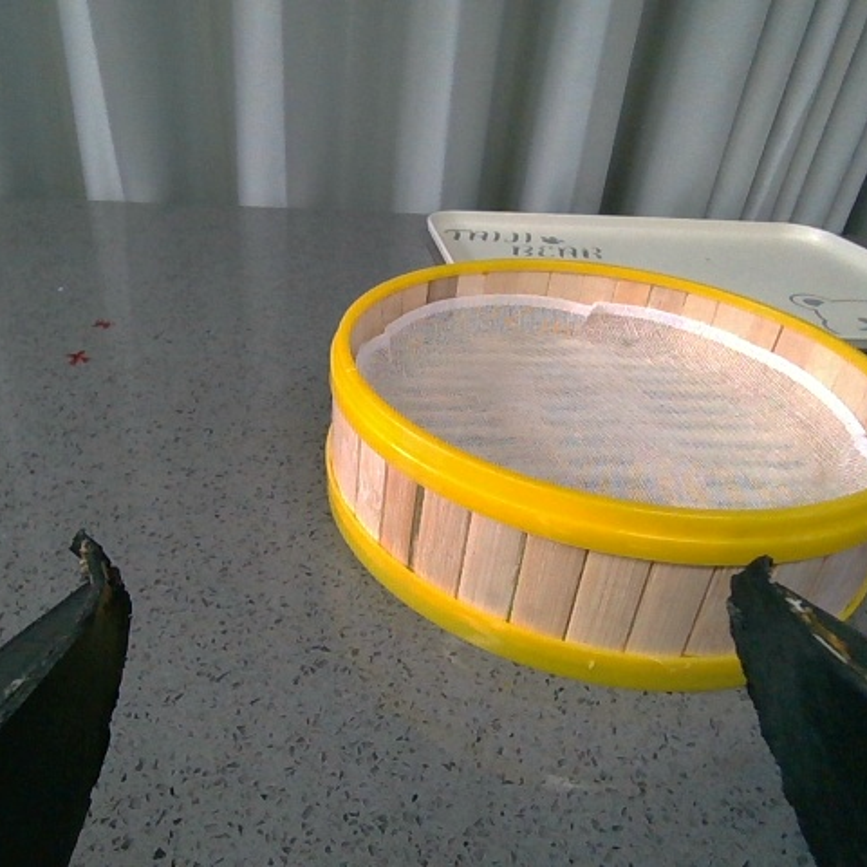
**Question:** Measure the sideways offset of the yellow-rimmed steamer basket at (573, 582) from the jaws. [cm] Format: JSON Count right as positive.
**Answer:** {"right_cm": 5}

**Question:** Robot, how far forward along the gripper's pointing direction is the yellow-rimmed steamer basket from your fingertips? [cm] Format: JSON
**Answer:** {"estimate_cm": 8}

